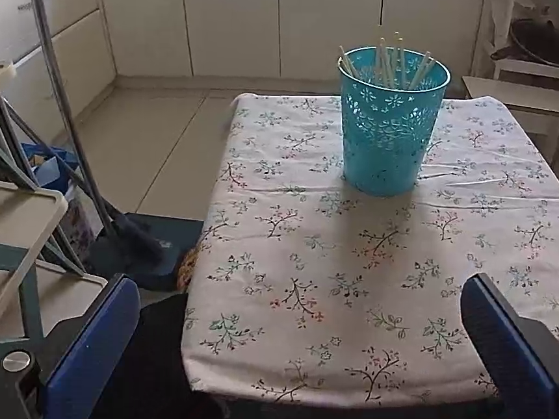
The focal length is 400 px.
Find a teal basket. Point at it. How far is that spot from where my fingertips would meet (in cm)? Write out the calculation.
Where the fingertips would meet: at (296, 269), depth: about 13.1 cm
Teal basket: at (389, 125), depth: about 43.5 cm
Ahead = object depth - fingertip depth = 43.5 - 13.1 = 30.4 cm
Right of the fingertips: about 10.2 cm
Down from the fingertips: about -7.9 cm
Total distance = sqrt(ahead^2 + right^2 + down^2) = sqrt(30.4^2 + 10.2^2 + (-7.9)^2) = 33.0 cm
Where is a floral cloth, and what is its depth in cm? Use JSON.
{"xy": [324, 295], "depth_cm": 38.6}
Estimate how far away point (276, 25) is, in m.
1.420
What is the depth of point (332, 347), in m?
0.337
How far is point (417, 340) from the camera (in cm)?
33.9
